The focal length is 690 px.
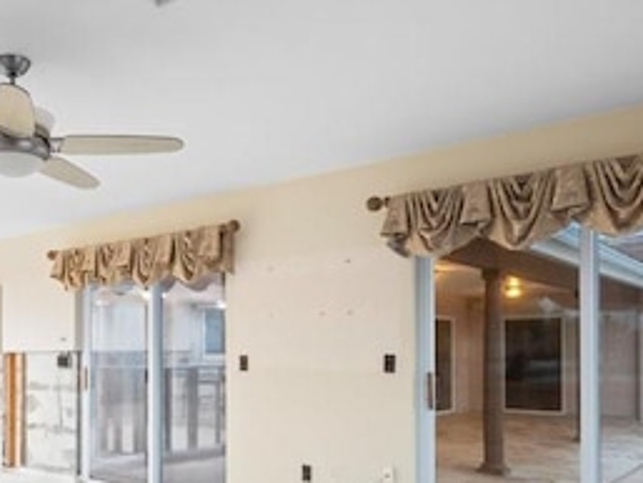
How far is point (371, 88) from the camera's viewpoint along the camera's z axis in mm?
3704

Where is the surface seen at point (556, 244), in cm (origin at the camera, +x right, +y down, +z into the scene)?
(132, 6, 455)

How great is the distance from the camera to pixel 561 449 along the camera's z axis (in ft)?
14.8

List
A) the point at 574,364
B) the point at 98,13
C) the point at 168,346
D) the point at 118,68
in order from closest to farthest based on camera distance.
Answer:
the point at 98,13
the point at 118,68
the point at 574,364
the point at 168,346

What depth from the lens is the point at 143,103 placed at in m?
3.60

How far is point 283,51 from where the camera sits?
10.5ft

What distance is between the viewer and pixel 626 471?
4.28 m

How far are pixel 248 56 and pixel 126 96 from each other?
710 mm

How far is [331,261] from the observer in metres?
5.09

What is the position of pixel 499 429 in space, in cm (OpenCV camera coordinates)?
(123, 139, 526)

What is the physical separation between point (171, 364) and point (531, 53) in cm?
407

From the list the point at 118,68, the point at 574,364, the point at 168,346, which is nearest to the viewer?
the point at 118,68

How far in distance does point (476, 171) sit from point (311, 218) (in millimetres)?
1186

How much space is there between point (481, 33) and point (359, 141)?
1.43 meters

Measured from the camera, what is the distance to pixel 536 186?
4.28 m

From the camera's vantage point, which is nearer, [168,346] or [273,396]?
[273,396]

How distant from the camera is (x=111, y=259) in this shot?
19.7 ft

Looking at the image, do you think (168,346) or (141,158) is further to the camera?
(168,346)

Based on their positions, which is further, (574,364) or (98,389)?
(98,389)

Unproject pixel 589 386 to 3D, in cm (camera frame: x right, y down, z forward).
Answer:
(145, 86, 425)

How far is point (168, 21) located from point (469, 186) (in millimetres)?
2270

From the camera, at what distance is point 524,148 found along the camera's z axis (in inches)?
178

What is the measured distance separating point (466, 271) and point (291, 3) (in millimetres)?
2772
